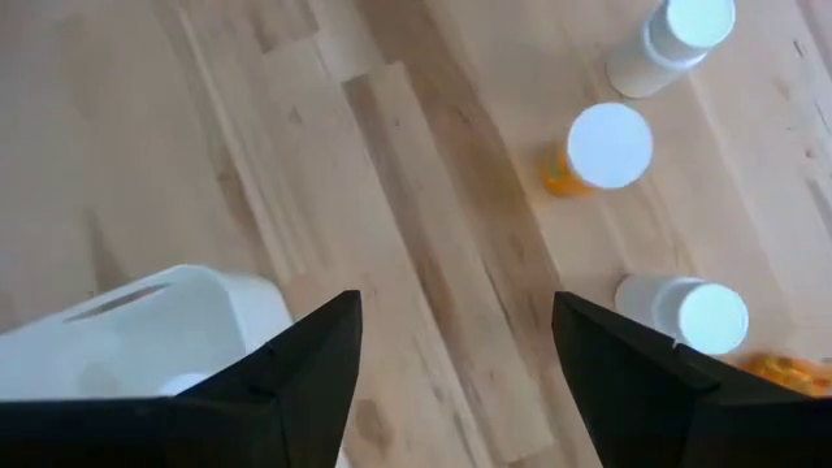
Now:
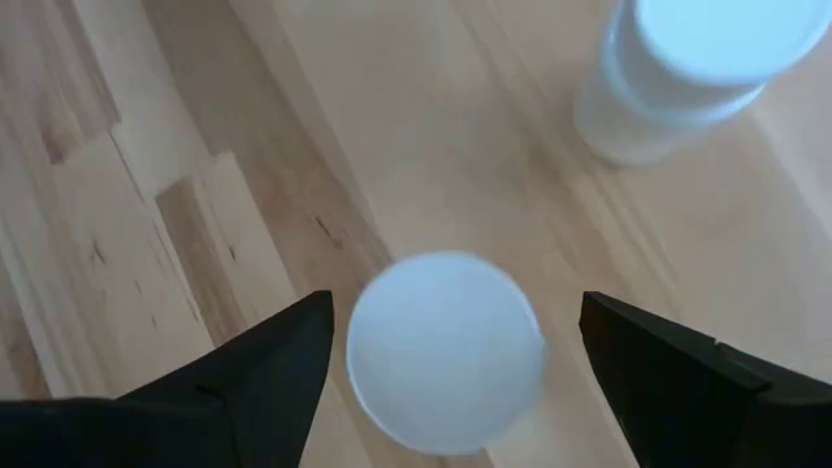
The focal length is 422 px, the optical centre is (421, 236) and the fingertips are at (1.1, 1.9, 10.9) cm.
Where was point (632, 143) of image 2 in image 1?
[642, 81]
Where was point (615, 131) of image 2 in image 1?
[635, 73]
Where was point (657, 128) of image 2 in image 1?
[661, 68]
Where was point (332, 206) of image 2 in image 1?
[464, 99]
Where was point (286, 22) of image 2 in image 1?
out of view
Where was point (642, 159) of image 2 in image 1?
[644, 92]
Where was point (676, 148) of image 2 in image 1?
[664, 85]
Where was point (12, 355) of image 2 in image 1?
[220, 182]
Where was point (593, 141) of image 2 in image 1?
[616, 82]
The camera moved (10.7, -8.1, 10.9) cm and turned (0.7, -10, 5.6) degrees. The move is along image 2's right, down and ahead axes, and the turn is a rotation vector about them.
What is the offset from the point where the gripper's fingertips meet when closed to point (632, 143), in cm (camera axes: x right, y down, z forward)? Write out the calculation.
Match in image 1: (642, 81)
Lens distortion: small
Corrected for the turn = (642, 81) rotated by (-0.7, 10, -5.6) degrees = (726, 43)
Disparity in y = 43 - 143 = -100 px
Pixels from centre = 43 - 236 = -193 px
Depth = (focal length * move down - pixels from centre * move ahead) / disparity = (422 * (-8.1) - (-193) * 10.9) / (-100) = (-3418.2 - (-2103.7)) / (-100) = -1314.5 / (-100) = 13.1 cm
Right of the camera = (x - centre x) * depth / focal length = (632 - 421) * 13.1 / 422 = 6.5 cm
Down from the camera = (y - centre y) * depth / focal length = (143 - 236) * 13.1 / 422 = -2.9 cm
Offset = (right, down, depth) - fingertips = (6.5, -2.9, 13.1) - (1.1, 1.9, 10.9) = (5.4, -4.8, 2.2) cm
Is that point where the fingertips would close? no
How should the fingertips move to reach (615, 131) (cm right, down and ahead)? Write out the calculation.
Match in image 1: (635, 73)
Lens distortion: small
Corrected for the turn = (635, 73) rotated by (-0.7, 10, -5.6) degrees = (717, 35)
Disparity in x = 717 - 615 = 102 px
Pixels from centre = 717 - 421 = 296 px
Depth = (focal length * move right - pixels from centre * move ahead) / disparity = (422 * 10.7 - 296 * 10.9) / 102 = (4515.4 - 3226.4) / 102 = 1289 / 102 = 12.6 cm
Right of the camera = (x - centre x) * depth / focal length = (615 - 421) * 12.6 / 422 = 5.8 cm
Down from the camera = (y - centre y) * depth / focal length = (131 - 236) * 12.6 / 422 = -3.1 cm
Offset = (right, down, depth) - fingertips = (5.8, -3.1, 12.6) - (1.1, 1.9, 10.9) = (4.7, -5.0, 1.7) cm
Is that point where the fingertips would close? no
